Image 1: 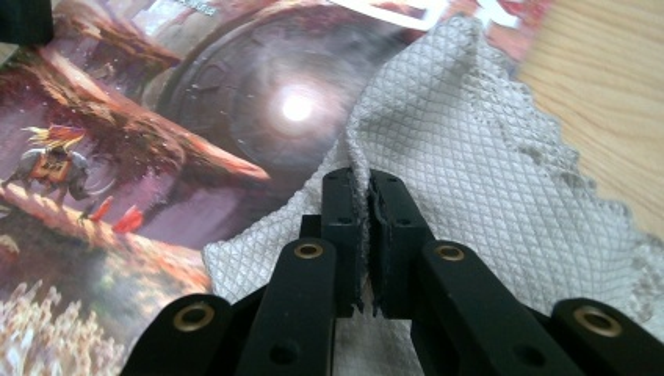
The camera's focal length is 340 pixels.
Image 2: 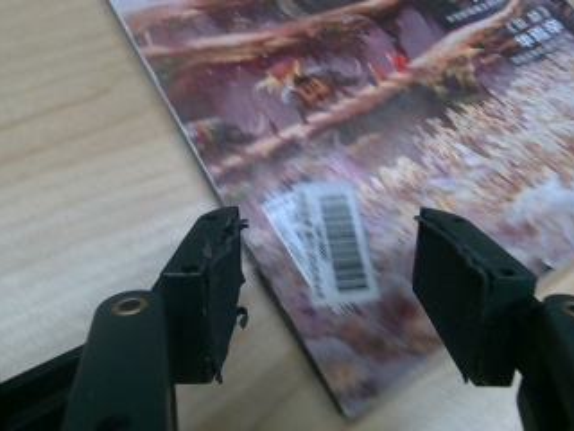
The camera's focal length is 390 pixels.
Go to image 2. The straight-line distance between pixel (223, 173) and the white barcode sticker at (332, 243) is 4.4cm.
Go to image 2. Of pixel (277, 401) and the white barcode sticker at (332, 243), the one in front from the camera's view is pixel (277, 401).
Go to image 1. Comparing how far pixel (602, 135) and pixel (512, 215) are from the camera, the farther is pixel (602, 135).
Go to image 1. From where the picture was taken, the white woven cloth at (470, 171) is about 10.0cm away.
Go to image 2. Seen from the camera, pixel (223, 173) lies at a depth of 13.3cm.
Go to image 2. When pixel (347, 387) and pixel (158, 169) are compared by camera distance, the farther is pixel (158, 169).
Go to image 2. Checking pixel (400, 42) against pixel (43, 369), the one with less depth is pixel (43, 369).
